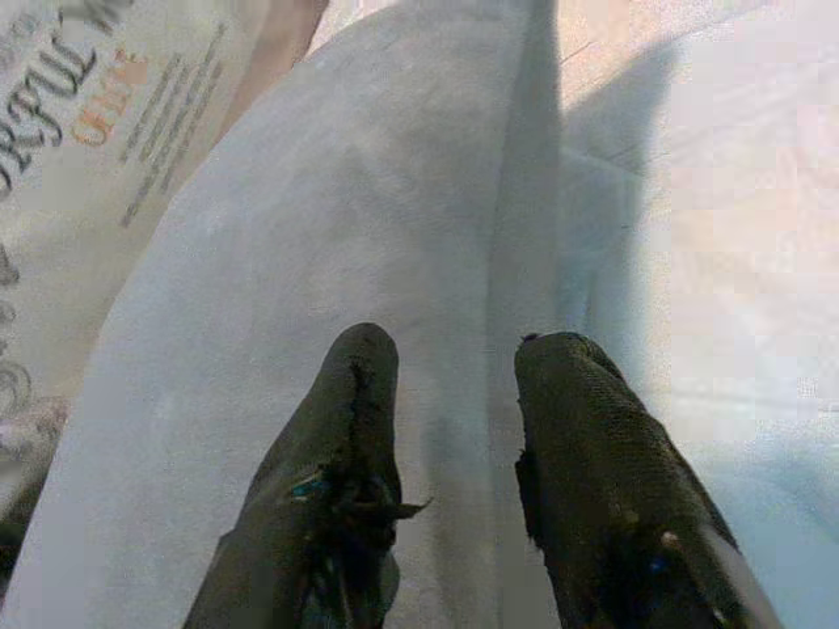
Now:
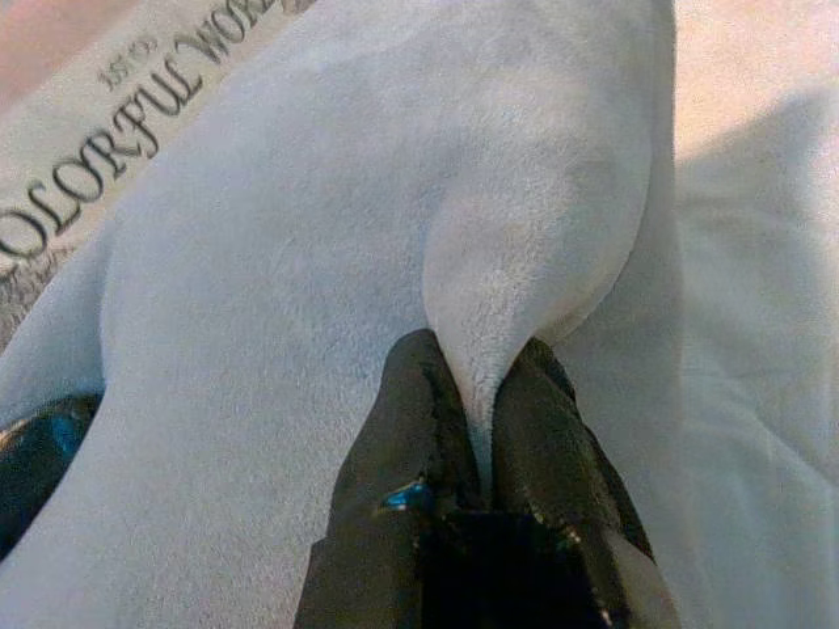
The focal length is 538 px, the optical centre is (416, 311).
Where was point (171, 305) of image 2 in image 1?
out of view
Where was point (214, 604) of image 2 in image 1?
out of view
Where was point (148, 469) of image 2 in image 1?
out of view
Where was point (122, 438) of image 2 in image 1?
out of view
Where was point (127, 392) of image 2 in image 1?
out of view
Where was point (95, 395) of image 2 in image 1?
out of view
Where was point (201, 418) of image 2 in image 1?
out of view
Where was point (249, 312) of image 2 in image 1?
out of view
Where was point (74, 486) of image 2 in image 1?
out of view
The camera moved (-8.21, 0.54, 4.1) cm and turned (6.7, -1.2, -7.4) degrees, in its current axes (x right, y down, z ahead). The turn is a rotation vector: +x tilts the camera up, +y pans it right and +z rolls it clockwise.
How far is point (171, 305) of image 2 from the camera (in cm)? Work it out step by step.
Match in image 1: out of view, so can't triangulate
Depth by eye ≈ 12.4 cm
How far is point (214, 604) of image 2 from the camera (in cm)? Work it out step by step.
Match in image 1: out of view, so can't triangulate
Depth by eye ≈ 8.1 cm
